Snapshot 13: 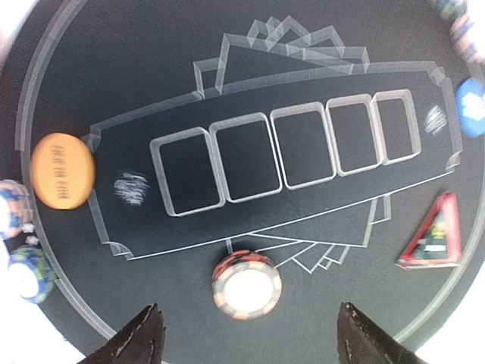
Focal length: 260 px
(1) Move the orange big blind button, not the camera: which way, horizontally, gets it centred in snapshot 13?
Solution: right
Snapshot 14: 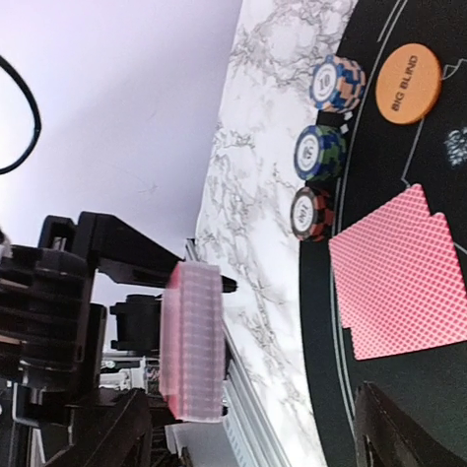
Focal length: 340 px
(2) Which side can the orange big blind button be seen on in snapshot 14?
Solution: right
